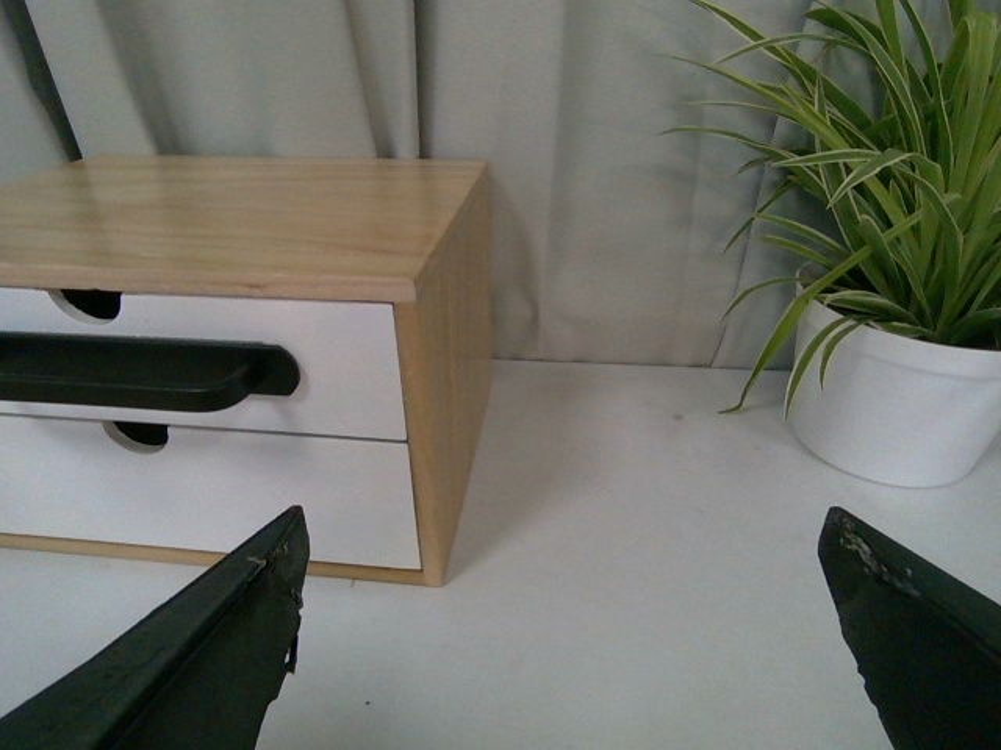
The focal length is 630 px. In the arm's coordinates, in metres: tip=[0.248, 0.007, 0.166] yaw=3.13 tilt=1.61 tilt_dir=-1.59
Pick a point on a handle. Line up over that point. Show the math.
Handle: at (50, 367)
Spot straight below the gripper: below the picture
Gap right in the picture ≈ -0.232 m
Gap up in the picture ≈ 0.195 m
Picture right, in the arm's axes = (cos(yaw), sin(yaw)) = (cos(3.13), sin(3.13)) = (-1.000, 0.012)
Picture up, in the arm's axes = (-sin(yaw), cos(yaw)) = (-0.012, -1.000)
Move = gap right × picture right + gap up × picture up = -0.232 × (-1.000, 0.012) + 0.195 × (-0.012, -1.000) = (0.230, -0.198) m
Target = tip + move = (0.248, 0.007) + (0.230, -0.198) = (0.478, -0.191) m
Distance to move = √(0.230² + (-0.198)²) = 0.303 m
Lined up before moving (within 0.02 m)? 0.303 ≥ 0.02, so no
